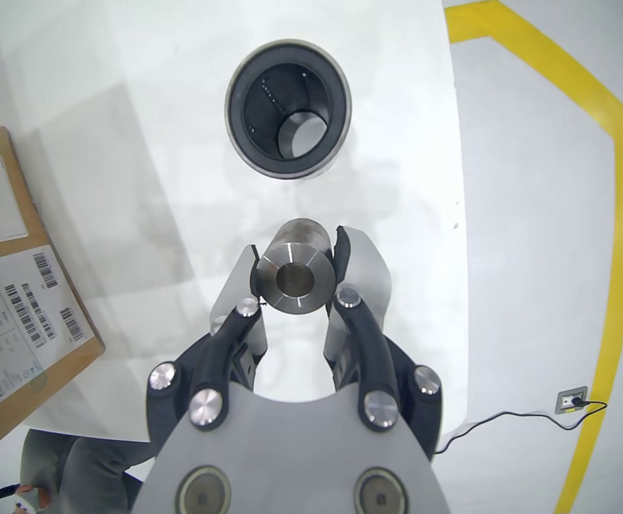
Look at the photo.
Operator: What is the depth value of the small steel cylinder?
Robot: approximately 10.7 cm
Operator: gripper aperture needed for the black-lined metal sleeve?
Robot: approximately 5.1 cm
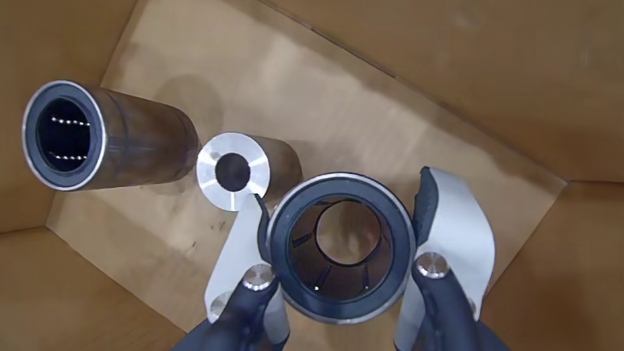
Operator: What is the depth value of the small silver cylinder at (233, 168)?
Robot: approximately 15.9 cm
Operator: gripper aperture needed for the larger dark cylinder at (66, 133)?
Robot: approximately 4.6 cm
